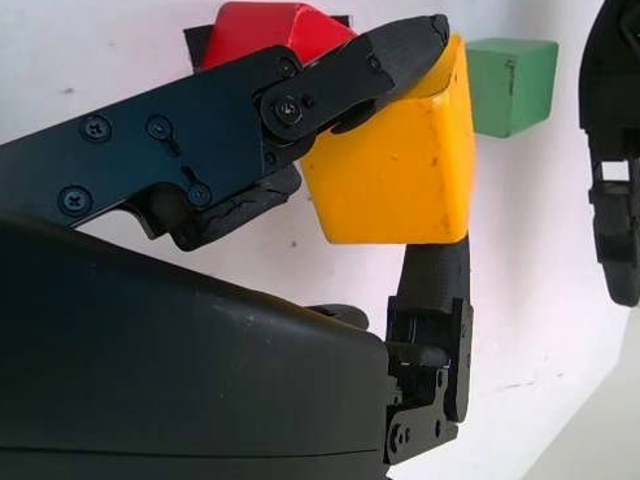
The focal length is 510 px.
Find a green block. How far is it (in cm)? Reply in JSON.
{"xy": [512, 73], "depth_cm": 28.4}
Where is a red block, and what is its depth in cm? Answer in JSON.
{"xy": [247, 27], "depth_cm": 17.9}
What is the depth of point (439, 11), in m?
0.29
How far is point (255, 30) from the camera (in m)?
0.18
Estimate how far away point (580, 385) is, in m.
0.75
